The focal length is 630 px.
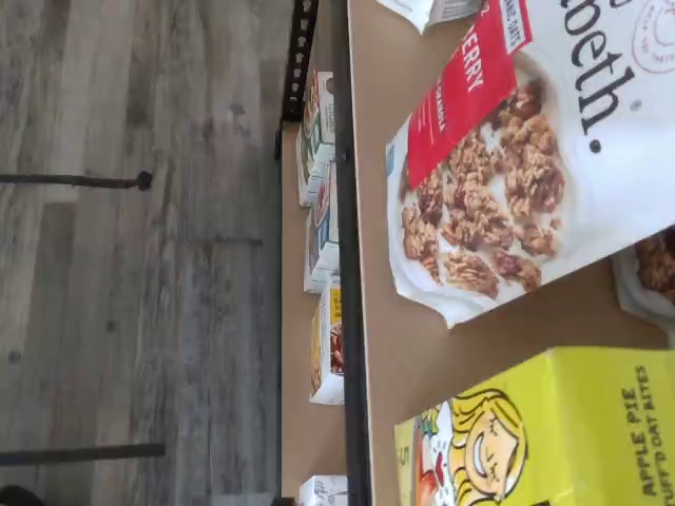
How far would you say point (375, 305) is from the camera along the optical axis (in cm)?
34.3

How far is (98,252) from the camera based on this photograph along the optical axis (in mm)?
1085

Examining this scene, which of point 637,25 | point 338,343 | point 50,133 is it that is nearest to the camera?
point 637,25

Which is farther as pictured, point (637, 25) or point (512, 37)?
point (512, 37)

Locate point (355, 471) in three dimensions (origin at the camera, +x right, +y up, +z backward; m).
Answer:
(0.005, -0.112, -0.345)

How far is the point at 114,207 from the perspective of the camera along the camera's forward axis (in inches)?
44.19

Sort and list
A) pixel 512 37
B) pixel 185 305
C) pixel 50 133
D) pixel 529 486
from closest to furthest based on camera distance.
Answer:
pixel 529 486
pixel 512 37
pixel 185 305
pixel 50 133

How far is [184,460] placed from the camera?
3.203 feet

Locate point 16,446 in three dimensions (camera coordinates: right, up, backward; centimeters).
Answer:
(-48.9, -26.9, -94.8)

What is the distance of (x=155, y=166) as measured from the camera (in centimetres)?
116.7

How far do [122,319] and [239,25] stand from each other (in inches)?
26.27

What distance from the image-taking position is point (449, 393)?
33.0 cm

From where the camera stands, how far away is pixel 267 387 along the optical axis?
1040 millimetres

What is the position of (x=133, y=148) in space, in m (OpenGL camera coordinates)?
(-0.392, 0.214, -1.175)

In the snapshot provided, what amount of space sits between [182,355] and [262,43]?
674 millimetres

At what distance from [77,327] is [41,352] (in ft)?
0.21

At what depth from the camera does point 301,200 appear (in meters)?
1.07

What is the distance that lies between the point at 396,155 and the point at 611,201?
0.494 feet

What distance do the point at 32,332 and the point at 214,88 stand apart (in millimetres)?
568

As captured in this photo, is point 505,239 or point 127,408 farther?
point 127,408

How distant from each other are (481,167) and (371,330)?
11.3 cm

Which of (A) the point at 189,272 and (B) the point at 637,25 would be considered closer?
(B) the point at 637,25

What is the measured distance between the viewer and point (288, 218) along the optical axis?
108.5 cm
